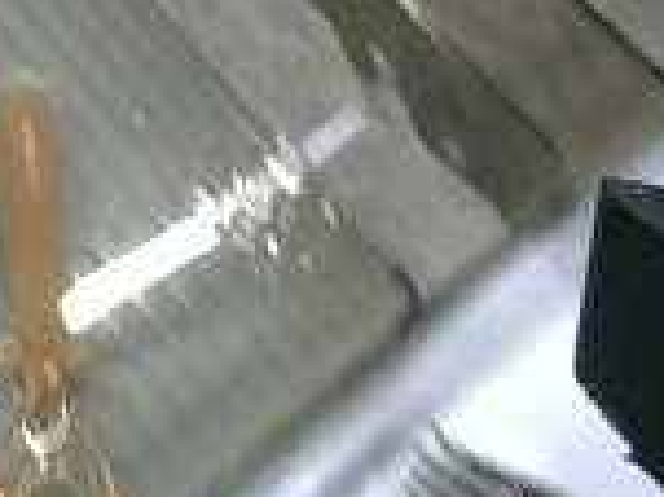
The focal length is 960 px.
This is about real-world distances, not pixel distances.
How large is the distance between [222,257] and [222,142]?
37 millimetres

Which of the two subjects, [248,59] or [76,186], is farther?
[248,59]

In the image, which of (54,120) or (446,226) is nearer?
(54,120)

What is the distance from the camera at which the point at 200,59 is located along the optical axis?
29.0 cm

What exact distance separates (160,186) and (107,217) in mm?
19

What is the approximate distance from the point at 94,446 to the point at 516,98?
0.494 feet

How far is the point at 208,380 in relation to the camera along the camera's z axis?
247 millimetres

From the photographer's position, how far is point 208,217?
0.268 metres

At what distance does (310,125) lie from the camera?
29.3 centimetres

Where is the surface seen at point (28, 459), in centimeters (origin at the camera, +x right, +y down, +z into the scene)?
(-7.1, 5.0, 22.0)

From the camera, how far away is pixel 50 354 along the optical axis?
0.752 feet

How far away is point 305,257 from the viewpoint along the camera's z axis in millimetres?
274

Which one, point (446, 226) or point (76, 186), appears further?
point (446, 226)

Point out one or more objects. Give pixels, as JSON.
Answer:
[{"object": "metal ring", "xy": [32, 301]}]

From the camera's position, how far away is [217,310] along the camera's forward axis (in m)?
0.257

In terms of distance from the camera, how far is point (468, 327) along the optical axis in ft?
0.941

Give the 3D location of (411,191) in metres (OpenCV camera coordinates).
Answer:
(0.023, -0.018, 0.299)

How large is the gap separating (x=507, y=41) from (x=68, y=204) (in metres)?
0.129
